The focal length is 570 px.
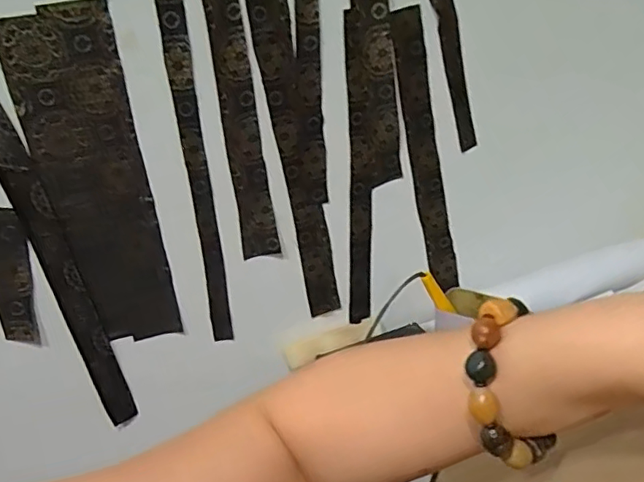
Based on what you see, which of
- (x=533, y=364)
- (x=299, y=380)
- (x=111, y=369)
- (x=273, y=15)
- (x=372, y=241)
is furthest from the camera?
(x=372, y=241)

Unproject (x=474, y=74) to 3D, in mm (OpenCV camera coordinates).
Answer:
(198, -219, 748)

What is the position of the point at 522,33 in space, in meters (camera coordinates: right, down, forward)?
(0.259, -0.268, 0.743)

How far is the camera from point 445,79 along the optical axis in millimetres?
731

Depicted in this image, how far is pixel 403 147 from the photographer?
2.439 ft

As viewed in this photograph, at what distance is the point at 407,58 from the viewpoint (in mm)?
700

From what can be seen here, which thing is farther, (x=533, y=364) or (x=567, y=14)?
(x=567, y=14)

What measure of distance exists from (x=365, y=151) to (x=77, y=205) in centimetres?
35.7

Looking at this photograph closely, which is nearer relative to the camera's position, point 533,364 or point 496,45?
point 533,364

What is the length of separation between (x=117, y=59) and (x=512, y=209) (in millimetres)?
568

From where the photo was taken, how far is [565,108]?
0.791 metres

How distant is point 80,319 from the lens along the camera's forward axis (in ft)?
2.227

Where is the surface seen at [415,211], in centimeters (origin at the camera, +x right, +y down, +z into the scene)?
(13.1, -4.1, 80.2)

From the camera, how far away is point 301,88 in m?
0.671

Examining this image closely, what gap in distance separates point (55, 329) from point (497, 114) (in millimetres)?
639

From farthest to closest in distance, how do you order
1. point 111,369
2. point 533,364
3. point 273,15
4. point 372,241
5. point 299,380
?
1. point 372,241
2. point 111,369
3. point 273,15
4. point 299,380
5. point 533,364

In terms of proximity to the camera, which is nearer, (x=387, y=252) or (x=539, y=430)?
(x=539, y=430)

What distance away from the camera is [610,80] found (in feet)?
2.567

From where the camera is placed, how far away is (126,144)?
2.036 feet

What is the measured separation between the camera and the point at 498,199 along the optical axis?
824 millimetres

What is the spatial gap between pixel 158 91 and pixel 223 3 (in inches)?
4.73

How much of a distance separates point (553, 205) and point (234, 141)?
1.535 ft

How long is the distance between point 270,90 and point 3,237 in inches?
13.65
